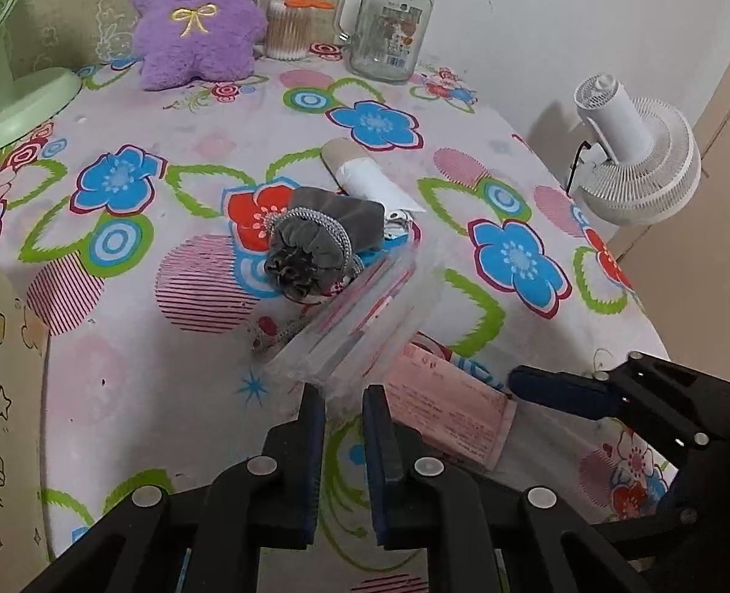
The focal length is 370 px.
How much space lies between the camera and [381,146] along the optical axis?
282 millimetres

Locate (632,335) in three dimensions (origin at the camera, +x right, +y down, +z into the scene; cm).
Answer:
(20.3, 2.9, 22.8)

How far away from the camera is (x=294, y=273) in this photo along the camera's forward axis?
16.4 centimetres

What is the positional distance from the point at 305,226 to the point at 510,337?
5.04 inches

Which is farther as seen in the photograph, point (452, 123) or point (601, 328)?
point (452, 123)

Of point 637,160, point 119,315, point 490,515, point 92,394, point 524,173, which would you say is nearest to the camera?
point 490,515

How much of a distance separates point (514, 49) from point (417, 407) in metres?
0.623

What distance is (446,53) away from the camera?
1.586 feet

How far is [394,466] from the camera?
3.17 inches

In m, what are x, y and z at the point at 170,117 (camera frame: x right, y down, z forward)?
(-0.164, -0.155, 0.260)

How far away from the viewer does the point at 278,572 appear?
0.369 ft

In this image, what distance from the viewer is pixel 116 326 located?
0.153 m

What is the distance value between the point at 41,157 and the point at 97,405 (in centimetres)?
23.9

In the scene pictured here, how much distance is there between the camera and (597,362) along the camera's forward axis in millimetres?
205

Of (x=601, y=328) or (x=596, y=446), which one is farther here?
(x=601, y=328)

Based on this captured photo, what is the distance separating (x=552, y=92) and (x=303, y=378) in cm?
74.7

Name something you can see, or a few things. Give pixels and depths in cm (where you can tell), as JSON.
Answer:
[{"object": "clear pouch", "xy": [365, 323]}, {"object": "grey scrunchie", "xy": [314, 245], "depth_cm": 16.2}, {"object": "table", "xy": [142, 378], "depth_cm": 14.3}]

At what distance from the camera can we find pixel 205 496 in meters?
0.065
